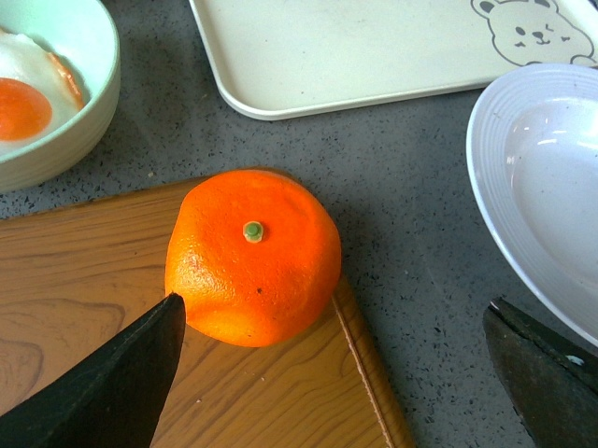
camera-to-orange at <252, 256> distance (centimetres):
13.3
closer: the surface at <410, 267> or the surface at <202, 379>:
surface at <202, 379>
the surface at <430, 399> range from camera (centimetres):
19.1
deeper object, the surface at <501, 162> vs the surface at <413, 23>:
surface at <413, 23>
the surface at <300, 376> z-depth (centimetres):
17.5
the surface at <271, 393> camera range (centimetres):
17.0
